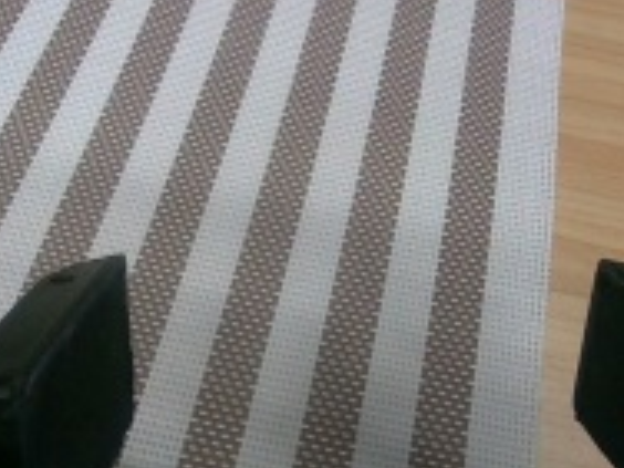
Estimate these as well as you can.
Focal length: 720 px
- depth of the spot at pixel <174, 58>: 197 millimetres
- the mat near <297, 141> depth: 186 millimetres
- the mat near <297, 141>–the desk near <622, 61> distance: 97 millimetres
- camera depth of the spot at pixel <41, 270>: 161 millimetres
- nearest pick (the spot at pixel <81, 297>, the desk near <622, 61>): The spot at pixel <81, 297>
